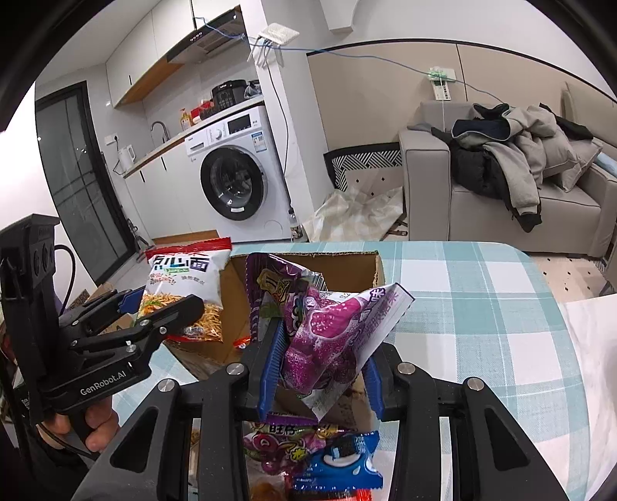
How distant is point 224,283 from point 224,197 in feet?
4.80

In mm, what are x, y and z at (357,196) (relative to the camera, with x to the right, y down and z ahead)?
(296, -550, 1775)

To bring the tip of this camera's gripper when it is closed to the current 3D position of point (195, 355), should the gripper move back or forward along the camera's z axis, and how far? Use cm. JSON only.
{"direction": "forward", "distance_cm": 3.4}

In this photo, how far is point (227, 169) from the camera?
1.43m

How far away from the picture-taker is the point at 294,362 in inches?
3.60

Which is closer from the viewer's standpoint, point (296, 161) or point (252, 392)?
point (252, 392)

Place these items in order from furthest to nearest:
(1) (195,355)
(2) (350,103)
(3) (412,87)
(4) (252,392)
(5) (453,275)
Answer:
1. (2) (350,103)
2. (3) (412,87)
3. (5) (453,275)
4. (1) (195,355)
5. (4) (252,392)

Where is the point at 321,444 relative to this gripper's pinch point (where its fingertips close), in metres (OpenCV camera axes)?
(0.000, 0.101, 0.016)

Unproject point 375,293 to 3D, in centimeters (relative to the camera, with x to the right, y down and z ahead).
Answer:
(2.2, 1.1, 9.1)

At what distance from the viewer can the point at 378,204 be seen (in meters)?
1.66

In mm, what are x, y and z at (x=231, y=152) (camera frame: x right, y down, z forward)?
(-540, -701, 1250)

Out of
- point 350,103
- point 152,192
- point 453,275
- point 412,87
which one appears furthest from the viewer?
point 152,192

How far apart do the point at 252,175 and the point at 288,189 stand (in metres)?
0.24

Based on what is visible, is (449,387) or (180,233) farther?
(180,233)

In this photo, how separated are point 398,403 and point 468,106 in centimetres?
181.2

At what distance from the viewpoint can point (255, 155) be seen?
1292mm

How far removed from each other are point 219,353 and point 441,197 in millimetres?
1014

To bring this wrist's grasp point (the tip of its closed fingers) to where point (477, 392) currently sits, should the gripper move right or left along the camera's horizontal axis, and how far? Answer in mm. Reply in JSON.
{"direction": "right", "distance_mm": 51}

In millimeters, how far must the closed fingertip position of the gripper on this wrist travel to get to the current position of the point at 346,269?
133

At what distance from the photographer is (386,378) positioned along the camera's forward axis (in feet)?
0.24

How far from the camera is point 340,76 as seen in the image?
1.33 metres

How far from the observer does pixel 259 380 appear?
7.1cm

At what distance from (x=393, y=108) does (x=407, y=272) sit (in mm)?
1600

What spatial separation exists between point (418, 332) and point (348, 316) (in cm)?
21.0

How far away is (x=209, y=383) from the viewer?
6.5 centimetres

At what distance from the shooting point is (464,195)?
84.7 cm

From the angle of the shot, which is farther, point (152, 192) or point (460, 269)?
point (152, 192)
